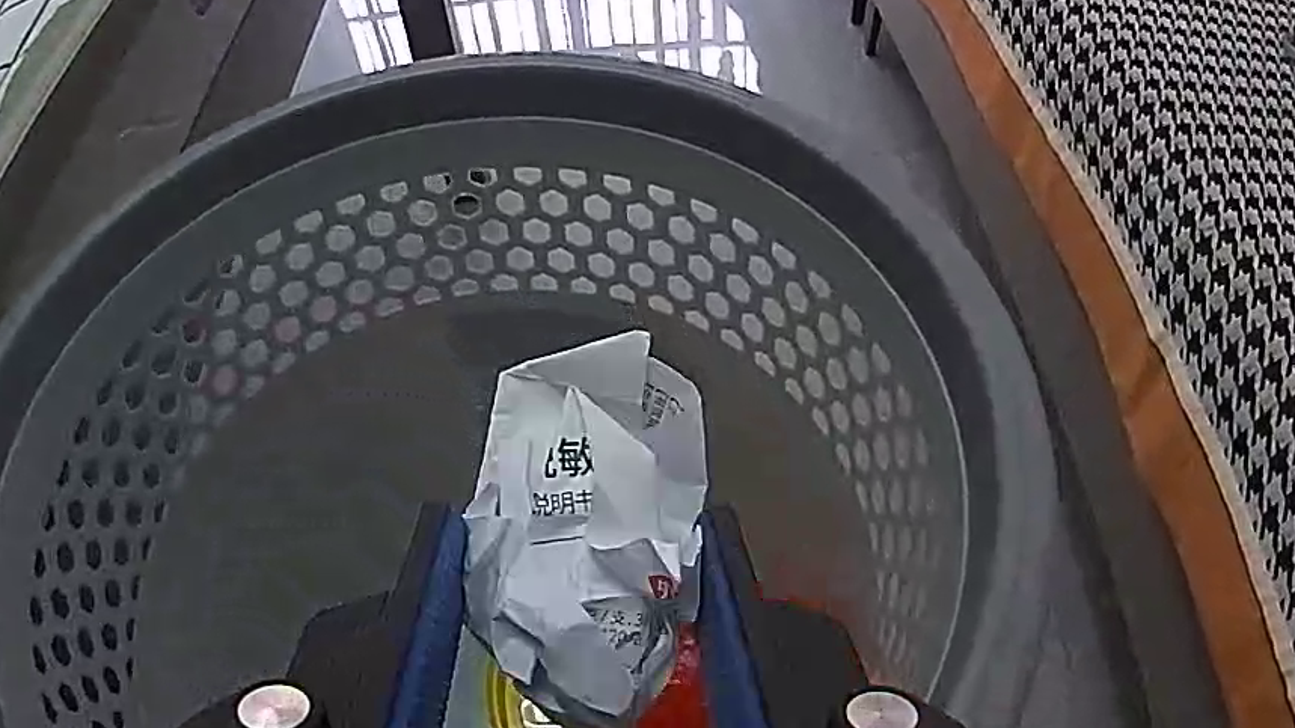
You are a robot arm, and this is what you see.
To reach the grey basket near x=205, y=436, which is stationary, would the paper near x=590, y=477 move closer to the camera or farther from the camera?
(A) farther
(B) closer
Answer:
A
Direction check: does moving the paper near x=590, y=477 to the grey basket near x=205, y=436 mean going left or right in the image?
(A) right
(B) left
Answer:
B
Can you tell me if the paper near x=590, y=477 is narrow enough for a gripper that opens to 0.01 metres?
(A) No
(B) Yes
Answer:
A
